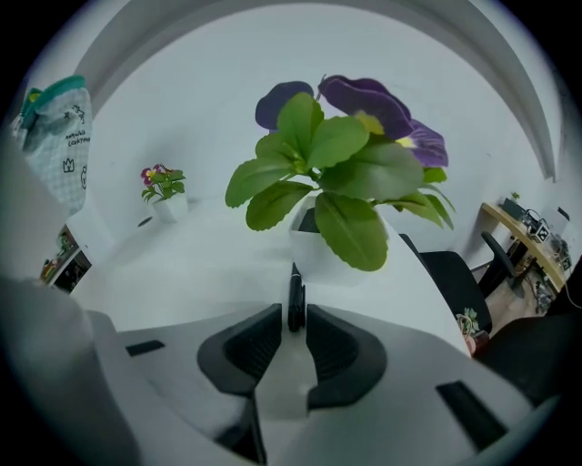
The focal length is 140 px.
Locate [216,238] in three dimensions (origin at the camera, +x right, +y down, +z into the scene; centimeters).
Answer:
(-13.3, 0.4, 22.1)

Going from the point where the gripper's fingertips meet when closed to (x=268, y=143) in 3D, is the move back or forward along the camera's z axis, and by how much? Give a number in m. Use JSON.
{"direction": "back", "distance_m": 0.042}

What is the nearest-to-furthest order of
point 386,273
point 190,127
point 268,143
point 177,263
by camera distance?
point 268,143, point 386,273, point 177,263, point 190,127

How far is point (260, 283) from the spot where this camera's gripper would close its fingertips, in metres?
0.05

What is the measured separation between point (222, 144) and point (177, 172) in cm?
14.6

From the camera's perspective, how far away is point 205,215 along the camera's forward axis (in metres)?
0.30

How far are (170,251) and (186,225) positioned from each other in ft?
0.31

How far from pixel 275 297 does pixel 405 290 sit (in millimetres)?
139

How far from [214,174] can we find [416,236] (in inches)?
32.26

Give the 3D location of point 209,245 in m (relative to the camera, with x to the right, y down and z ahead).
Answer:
(-0.139, 0.016, 0.207)

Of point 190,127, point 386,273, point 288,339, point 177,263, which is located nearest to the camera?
point 288,339

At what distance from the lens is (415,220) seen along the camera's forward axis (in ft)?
1.47

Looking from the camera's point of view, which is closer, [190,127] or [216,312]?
[216,312]

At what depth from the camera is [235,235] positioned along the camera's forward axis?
0.732 ft

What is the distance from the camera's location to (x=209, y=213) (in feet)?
1.01

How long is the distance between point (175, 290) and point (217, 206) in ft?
0.85

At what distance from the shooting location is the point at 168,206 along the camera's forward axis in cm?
26.1

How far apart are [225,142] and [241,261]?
0.34 meters

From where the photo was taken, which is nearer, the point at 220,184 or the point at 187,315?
the point at 187,315

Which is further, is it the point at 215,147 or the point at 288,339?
the point at 215,147

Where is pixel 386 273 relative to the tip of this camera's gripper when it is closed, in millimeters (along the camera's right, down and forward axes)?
(118, -8, 35)

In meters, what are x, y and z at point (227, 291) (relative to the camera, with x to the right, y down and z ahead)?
(-0.072, 0.062, 0.137)

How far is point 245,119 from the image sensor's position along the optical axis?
283 millimetres

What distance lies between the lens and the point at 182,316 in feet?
0.36

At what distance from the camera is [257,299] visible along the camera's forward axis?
0.420ft

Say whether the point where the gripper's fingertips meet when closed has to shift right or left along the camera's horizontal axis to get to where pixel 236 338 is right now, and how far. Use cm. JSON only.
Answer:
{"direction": "left", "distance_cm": 2.1}

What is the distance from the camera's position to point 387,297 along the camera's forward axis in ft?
0.39
